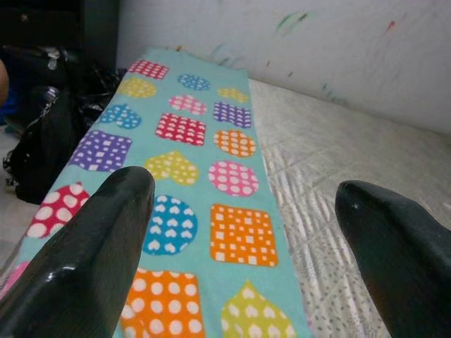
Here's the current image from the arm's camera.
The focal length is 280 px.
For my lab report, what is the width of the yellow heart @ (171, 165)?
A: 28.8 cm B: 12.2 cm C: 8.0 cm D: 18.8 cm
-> B: 12.2 cm
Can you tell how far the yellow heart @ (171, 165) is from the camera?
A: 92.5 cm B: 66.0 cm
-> B: 66.0 cm
